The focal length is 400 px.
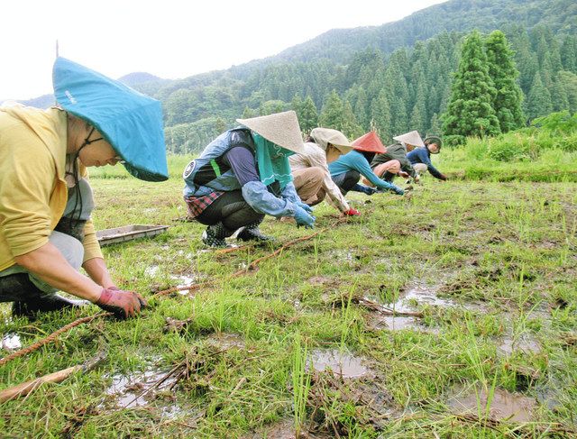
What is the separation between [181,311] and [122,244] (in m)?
2.05

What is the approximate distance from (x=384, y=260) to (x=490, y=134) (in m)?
28.1

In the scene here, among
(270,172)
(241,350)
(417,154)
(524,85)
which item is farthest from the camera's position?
(524,85)

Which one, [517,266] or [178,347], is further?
[517,266]

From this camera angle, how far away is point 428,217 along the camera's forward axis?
470cm

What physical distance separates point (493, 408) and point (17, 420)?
5.18 feet

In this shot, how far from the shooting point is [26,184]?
4.90 ft

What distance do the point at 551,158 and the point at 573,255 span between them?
7.54 meters

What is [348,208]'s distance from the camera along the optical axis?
15.9 ft

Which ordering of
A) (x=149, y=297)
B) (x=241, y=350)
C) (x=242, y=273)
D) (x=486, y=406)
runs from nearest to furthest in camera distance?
(x=486, y=406) → (x=241, y=350) → (x=149, y=297) → (x=242, y=273)

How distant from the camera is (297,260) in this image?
3.21 m

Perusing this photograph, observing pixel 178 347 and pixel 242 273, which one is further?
pixel 242 273

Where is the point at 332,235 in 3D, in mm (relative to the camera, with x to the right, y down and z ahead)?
(438, 162, 4031)

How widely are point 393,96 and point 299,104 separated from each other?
16155 mm

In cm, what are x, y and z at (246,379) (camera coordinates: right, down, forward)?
(-16, 61, 153)

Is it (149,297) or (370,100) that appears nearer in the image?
(149,297)

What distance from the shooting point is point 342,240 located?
382 centimetres

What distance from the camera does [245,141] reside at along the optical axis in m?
3.34

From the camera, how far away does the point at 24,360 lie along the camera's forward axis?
5.56 feet

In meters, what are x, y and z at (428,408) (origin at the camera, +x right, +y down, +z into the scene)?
(0.47, 0.64, 1.36)

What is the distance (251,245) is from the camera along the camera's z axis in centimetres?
364

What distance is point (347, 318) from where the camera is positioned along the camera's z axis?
195cm

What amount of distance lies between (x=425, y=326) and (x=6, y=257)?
6.25 feet
